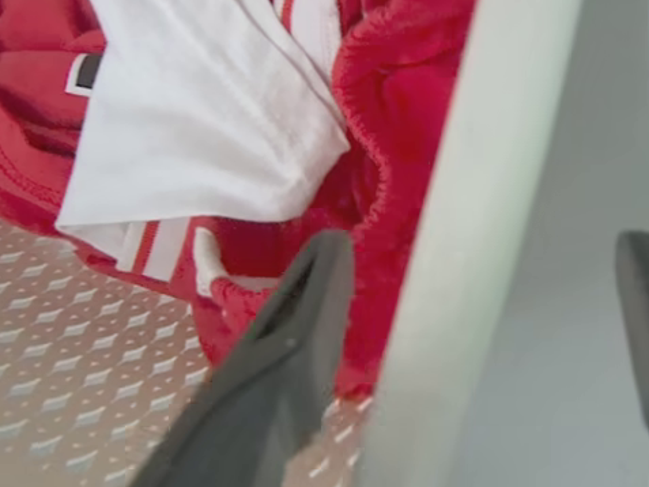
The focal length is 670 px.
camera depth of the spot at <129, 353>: 25.5 cm.
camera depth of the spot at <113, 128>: 22.5 cm.
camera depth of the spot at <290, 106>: 21.0 cm.
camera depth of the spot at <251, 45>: 21.2 cm.
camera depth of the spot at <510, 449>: 26.6 cm.
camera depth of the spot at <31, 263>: 28.9 cm.
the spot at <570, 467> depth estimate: 25.7 cm.
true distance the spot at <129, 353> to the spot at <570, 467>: 17.0 cm.
